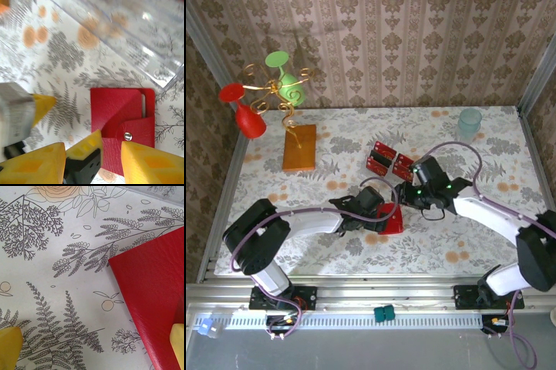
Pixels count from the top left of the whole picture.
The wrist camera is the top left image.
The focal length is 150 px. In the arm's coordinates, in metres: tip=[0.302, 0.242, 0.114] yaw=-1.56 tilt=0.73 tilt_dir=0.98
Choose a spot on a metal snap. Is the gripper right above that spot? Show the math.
Metal snap: pixel (128, 135)
Where the gripper would land: (140, 120)
Offset right in the picture ≈ -0.012 m
Offset up in the picture ≈ -0.019 m
Picture right, in the arm's axes = (cos(yaw), sin(yaw)) = (cos(-1.56), sin(-1.56)) = (0.011, -1.000)
Picture up, in the arm's axes = (-sin(yaw), cos(yaw)) = (1.000, 0.011)
Move = offset right * picture right + offset up * picture up = -0.012 * (0.011, -1.000) + (-0.019) * (1.000, 0.011) = (-0.019, 0.012) m
New position = tip + move = (0.302, 0.242) + (-0.019, 0.012) = (0.283, 0.254) m
Length of the move = sqrt((-0.019)^2 + 0.012^2) = 0.022 m
Lined up (within 0.02 m)? 0.022 >= 0.02, so no
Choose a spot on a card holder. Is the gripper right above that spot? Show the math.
Card holder: pixel (119, 111)
Where the gripper would land: (140, 120)
Offset right in the picture ≈ -0.025 m
Offset up in the picture ≈ 0.007 m
Picture right, in the arm's axes = (cos(yaw), sin(yaw)) = (cos(-1.56), sin(-1.56)) = (0.011, -1.000)
Picture up, in the arm's axes = (-sin(yaw), cos(yaw)) = (1.000, 0.011)
Move = offset right * picture right + offset up * picture up = -0.025 * (0.011, -1.000) + 0.007 * (1.000, 0.011) = (0.007, 0.025) m
New position = tip + move = (0.302, 0.242) + (0.007, 0.025) = (0.309, 0.267) m
Length of the move = sqrt(0.007^2 + 0.025^2) = 0.026 m
Lined up (within 0.02 m)? 0.026 >= 0.02, so no
